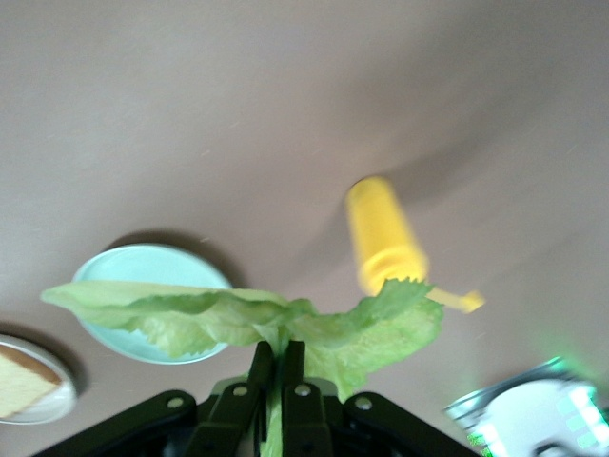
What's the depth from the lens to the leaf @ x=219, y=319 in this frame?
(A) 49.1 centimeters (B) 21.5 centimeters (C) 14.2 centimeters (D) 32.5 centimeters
C
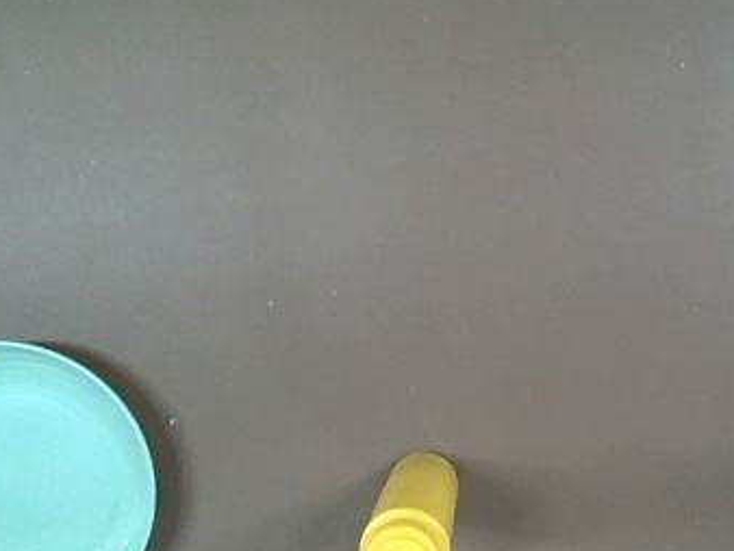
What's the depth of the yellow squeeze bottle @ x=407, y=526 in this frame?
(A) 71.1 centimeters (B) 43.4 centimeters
B
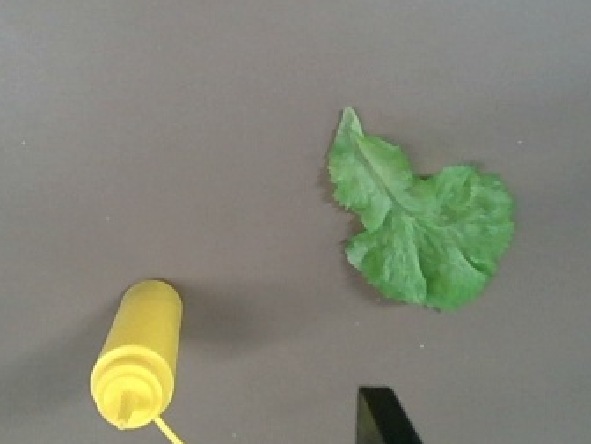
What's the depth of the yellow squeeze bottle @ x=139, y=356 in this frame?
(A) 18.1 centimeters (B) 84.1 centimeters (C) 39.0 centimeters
C
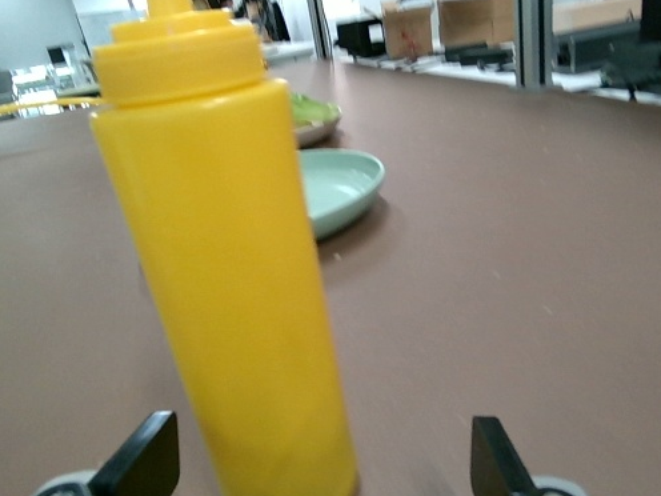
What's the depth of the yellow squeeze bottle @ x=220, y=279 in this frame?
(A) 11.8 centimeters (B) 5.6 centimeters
A
